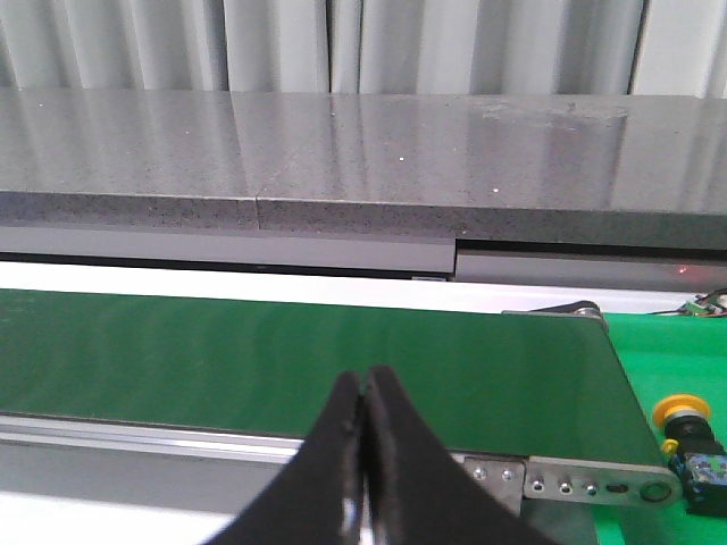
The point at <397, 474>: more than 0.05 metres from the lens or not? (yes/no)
yes
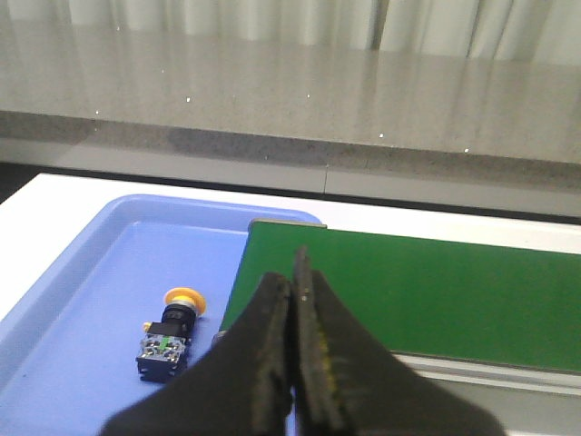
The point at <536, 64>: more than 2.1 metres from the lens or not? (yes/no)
no
